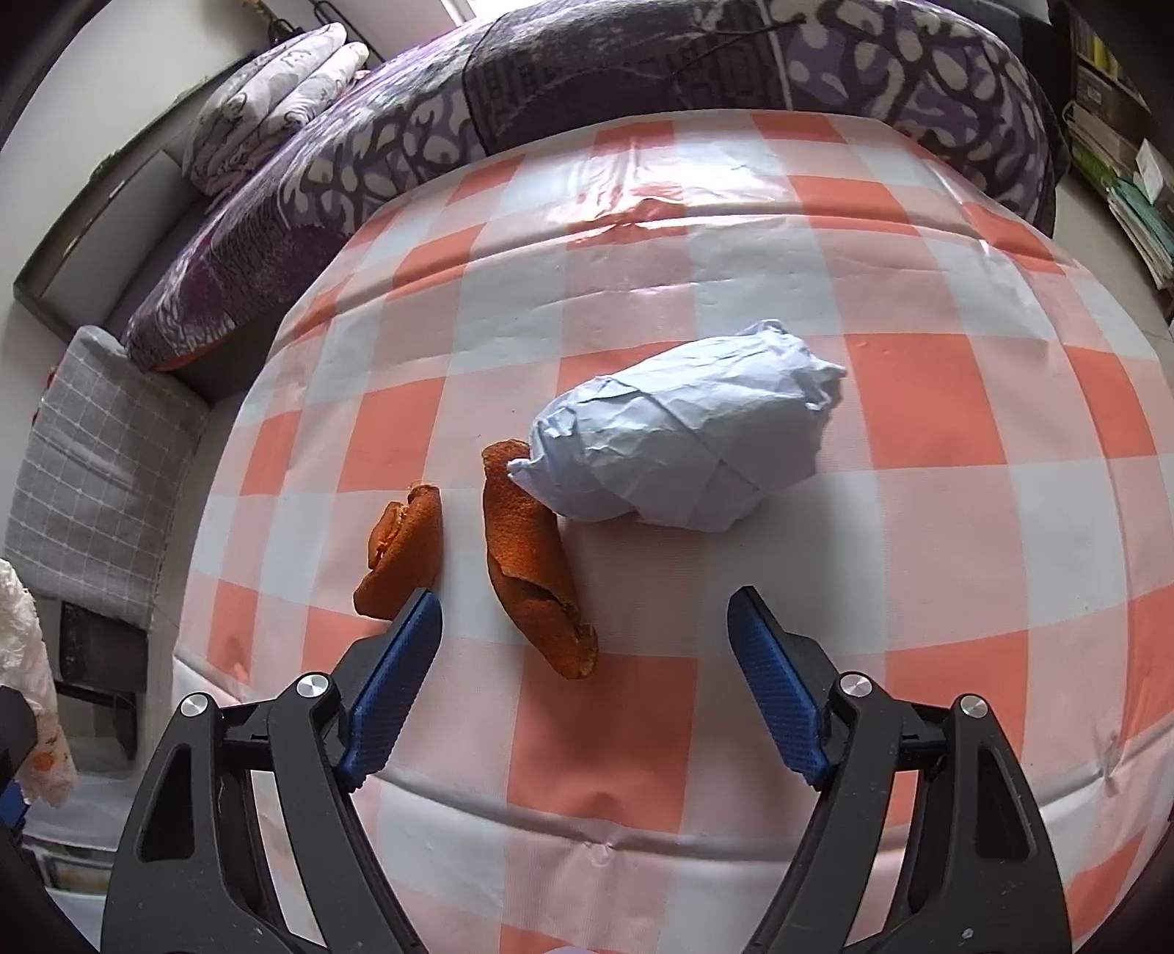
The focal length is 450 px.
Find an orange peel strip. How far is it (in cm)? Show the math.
Pixel: (533, 569)
Opposite edges: (489, 578), (566, 552)
Size in pixels = sqrt((566 - 489)**2 + (578 - 552)**2) = 81 px
True size ~ 2.4 cm
Depth = focal length * true size / size in pixels = 450 * 2.4 / 81 = 13.3 cm
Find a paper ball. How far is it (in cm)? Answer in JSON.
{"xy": [683, 441], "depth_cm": 10.0}
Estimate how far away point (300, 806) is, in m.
0.04
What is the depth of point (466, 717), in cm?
13.5
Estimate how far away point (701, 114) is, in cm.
24.0
